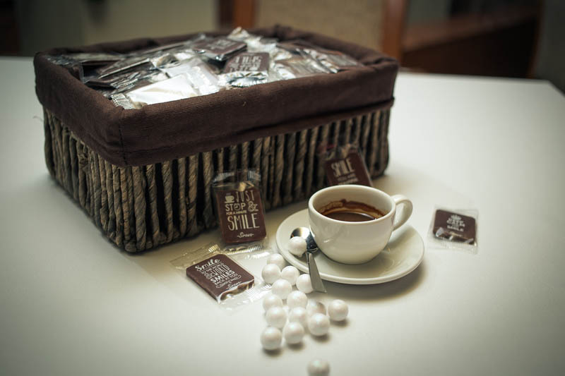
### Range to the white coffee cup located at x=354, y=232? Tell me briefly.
The depth is 65.2 cm.

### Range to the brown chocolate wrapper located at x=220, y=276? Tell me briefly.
The depth is 66.7 cm.

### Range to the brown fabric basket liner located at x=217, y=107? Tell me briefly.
The depth is 69.3 cm.

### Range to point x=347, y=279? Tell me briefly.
The depth is 64.9 cm.

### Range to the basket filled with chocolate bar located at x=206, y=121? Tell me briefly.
The depth is 69.0 cm.

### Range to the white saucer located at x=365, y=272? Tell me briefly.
The depth is 67.1 cm.

